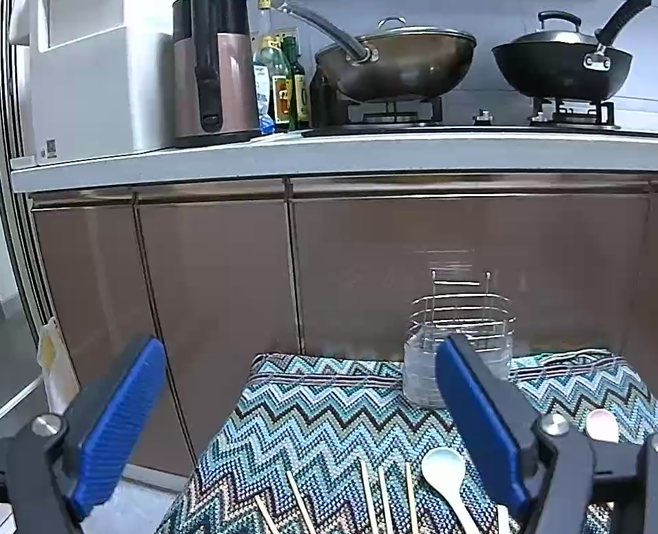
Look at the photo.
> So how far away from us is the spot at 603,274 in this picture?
~56.3 centimeters
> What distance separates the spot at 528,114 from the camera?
~100.1 centimeters
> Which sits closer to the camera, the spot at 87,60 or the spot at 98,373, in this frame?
the spot at 87,60
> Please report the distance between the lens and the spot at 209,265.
~64.3 centimeters
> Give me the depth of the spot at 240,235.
~61.8 centimeters
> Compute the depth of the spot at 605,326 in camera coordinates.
~59.4 centimeters
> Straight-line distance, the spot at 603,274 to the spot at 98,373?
~95.3 centimeters
